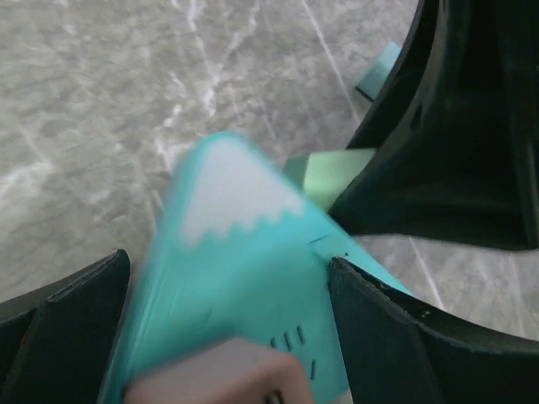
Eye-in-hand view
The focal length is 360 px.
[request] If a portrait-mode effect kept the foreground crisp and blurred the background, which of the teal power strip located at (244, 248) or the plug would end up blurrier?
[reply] the teal power strip
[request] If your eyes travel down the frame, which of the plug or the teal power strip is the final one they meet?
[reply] the plug
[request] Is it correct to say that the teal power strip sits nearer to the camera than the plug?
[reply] no
